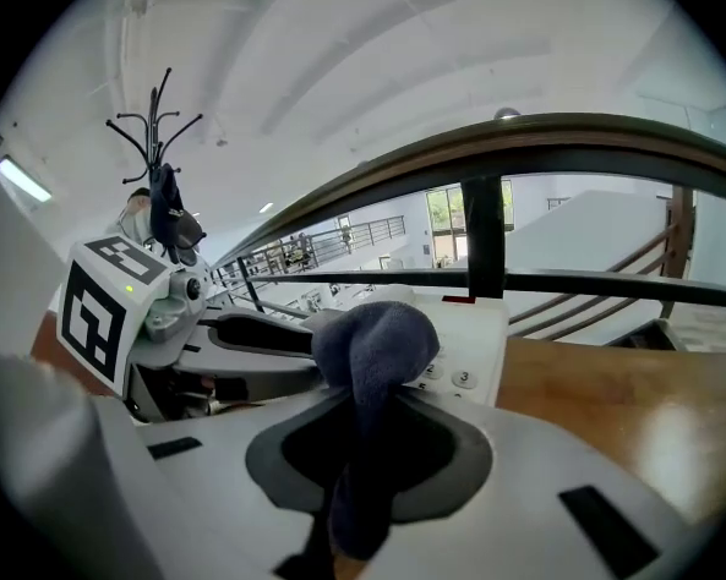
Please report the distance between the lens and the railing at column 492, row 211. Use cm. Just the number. 22.2
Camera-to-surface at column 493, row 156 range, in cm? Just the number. 16.8
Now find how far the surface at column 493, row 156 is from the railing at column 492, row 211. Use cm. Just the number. 7.9
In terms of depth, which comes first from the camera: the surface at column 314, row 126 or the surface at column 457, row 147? surface at column 457, row 147
